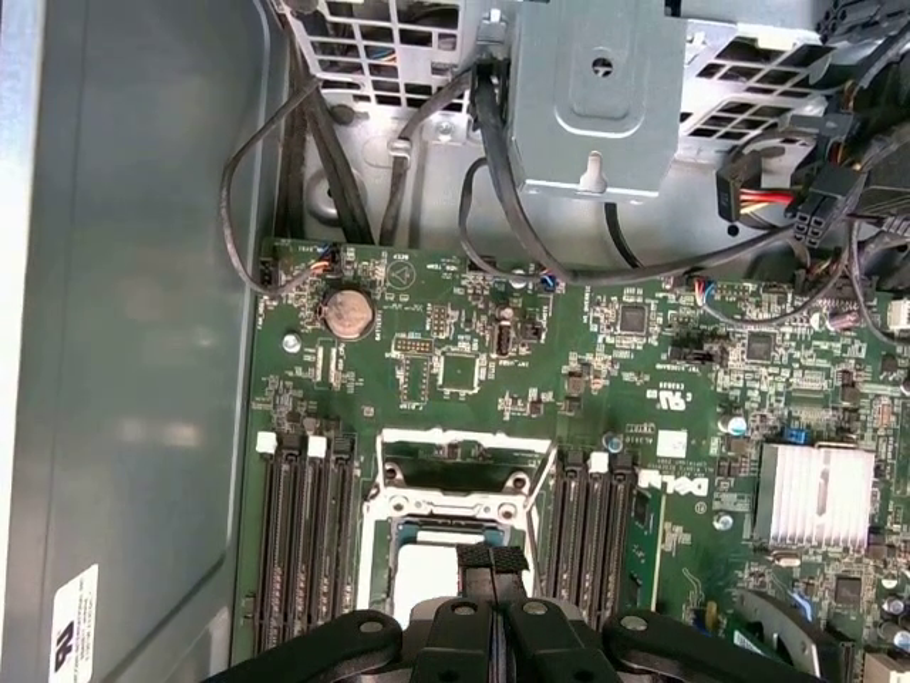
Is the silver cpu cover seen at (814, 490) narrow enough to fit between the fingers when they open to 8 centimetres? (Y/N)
Y

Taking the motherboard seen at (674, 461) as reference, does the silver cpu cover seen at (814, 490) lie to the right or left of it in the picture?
right

